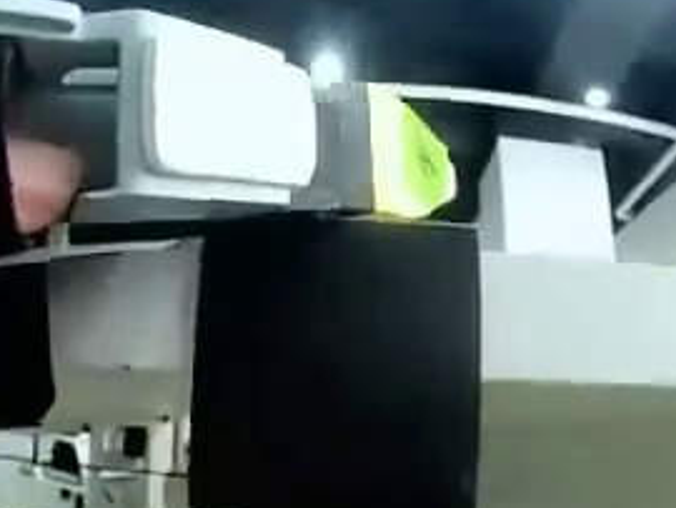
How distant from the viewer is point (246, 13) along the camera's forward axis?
2914 millimetres

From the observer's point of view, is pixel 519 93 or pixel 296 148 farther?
pixel 519 93

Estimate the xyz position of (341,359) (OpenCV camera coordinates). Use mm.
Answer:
(1, 17, 85)

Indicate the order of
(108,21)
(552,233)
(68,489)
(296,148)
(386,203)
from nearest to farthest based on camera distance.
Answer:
(108,21) → (296,148) → (386,203) → (68,489) → (552,233)

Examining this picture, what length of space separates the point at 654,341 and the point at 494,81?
3614 mm

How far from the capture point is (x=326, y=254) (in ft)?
0.298

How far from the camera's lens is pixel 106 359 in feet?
0.302

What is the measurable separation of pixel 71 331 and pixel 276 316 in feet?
0.140

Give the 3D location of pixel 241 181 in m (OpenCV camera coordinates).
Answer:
(-0.013, -0.010, 0.071)

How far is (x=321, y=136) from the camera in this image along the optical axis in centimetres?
9.3

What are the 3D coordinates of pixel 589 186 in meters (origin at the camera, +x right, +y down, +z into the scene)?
(1.691, -0.537, 3.326)

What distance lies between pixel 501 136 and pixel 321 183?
12.760 feet

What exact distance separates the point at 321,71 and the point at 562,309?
11.590ft

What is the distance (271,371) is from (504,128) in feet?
12.628

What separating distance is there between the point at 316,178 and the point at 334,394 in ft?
0.121

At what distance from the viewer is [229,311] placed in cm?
8.9

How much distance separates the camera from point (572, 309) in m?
0.089

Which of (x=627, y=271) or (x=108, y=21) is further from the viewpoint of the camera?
(x=627, y=271)

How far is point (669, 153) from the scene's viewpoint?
3.352 metres

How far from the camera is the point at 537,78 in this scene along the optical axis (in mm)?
3261

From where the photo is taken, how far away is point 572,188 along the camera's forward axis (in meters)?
3.325

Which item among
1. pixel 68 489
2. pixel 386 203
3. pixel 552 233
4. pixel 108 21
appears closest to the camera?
pixel 108 21

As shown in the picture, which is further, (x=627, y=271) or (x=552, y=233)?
(x=552, y=233)
